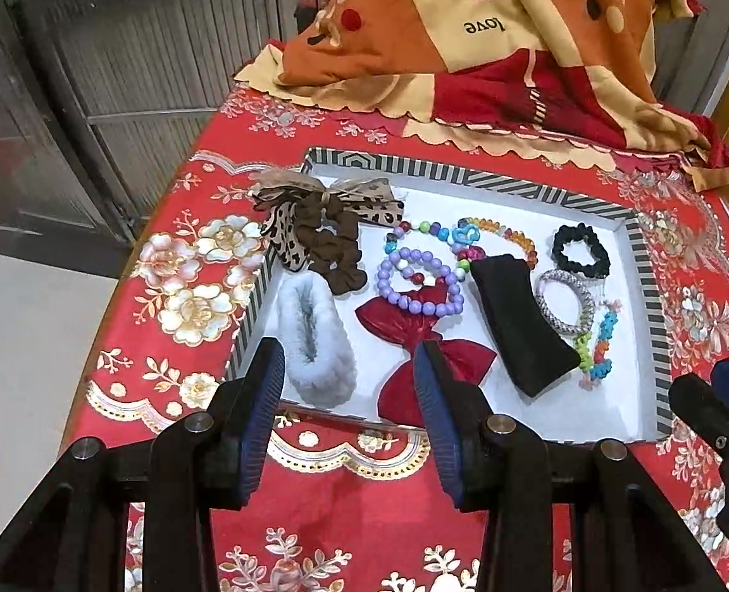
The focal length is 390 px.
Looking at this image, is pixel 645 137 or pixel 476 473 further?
pixel 645 137

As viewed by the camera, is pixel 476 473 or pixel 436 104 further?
pixel 436 104

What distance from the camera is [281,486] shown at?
23.6 cm

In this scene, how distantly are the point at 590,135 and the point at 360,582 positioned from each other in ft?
1.753

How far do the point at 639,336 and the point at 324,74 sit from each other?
46.1cm

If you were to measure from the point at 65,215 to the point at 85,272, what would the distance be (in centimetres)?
24.0

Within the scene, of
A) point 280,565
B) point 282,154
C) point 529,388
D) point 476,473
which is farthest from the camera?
point 282,154

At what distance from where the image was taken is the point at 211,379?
270 millimetres

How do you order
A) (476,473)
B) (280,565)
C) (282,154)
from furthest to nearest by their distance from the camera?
(282,154), (280,565), (476,473)

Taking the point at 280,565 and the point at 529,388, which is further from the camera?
the point at 529,388

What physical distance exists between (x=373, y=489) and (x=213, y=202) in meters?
0.291

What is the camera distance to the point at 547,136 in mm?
415

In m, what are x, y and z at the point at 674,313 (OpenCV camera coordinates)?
(0.314, 0.027, 0.304)

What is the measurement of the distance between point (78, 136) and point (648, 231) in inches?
52.15

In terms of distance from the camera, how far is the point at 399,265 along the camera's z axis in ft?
1.031

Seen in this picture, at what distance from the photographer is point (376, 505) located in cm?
23.2

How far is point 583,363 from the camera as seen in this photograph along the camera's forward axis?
276 millimetres

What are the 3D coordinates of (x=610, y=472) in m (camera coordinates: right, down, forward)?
(0.053, 0.039, 0.065)

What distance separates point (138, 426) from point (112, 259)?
1298 millimetres

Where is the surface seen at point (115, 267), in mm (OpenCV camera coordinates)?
(-926, -88, 1241)

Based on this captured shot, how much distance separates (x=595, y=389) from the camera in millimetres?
268

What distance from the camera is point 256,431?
8.8 centimetres

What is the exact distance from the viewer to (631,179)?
39.5 centimetres
